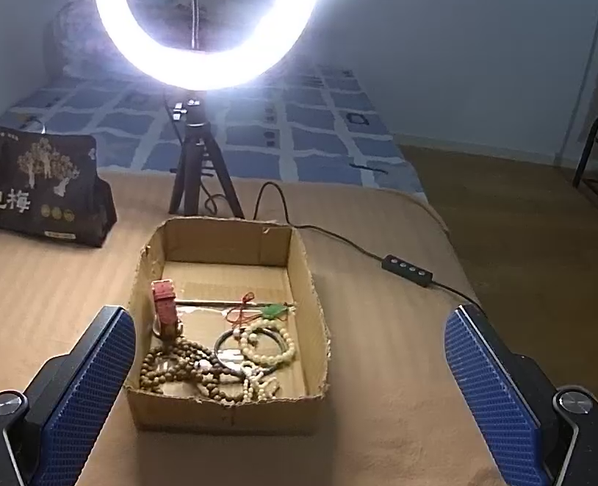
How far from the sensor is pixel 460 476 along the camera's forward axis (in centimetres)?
35.0

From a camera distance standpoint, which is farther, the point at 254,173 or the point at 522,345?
the point at 522,345

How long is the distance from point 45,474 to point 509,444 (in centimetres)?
9.0

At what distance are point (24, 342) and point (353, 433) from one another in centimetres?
33.8

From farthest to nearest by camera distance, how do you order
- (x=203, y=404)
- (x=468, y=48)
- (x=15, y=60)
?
(x=468, y=48) → (x=15, y=60) → (x=203, y=404)

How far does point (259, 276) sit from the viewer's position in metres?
0.55

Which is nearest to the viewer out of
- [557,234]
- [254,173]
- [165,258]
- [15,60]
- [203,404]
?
[203,404]

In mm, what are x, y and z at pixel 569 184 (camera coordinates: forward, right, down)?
(1799, 1245, -235)

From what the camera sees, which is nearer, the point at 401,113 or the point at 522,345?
the point at 522,345

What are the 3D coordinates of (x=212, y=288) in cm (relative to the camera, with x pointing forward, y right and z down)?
(51.5, -9.9, 5.4)

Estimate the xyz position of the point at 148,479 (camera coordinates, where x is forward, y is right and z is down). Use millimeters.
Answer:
(318, -119, 196)

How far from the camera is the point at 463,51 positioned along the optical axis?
5.456ft

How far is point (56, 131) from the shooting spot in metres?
0.86

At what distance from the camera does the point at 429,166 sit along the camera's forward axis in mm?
1771

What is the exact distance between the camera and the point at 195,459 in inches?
13.49

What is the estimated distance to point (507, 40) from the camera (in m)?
1.63

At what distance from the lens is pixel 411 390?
43.1 cm

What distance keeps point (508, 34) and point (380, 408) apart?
1772 millimetres

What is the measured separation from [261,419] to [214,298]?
7.25 inches

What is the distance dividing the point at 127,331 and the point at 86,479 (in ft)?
0.94

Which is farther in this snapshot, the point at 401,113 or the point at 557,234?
the point at 401,113

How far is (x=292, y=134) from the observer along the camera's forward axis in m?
0.99

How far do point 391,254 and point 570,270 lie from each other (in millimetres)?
951
